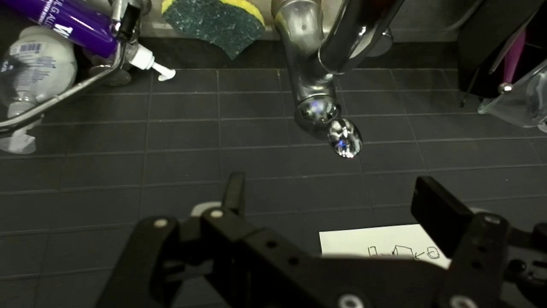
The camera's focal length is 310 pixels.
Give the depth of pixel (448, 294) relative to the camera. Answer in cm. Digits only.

7.2

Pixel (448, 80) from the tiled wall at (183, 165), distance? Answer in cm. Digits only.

50.7

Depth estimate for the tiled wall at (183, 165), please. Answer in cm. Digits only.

49.0

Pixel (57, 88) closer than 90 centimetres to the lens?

Yep.

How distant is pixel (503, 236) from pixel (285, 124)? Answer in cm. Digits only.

43.2

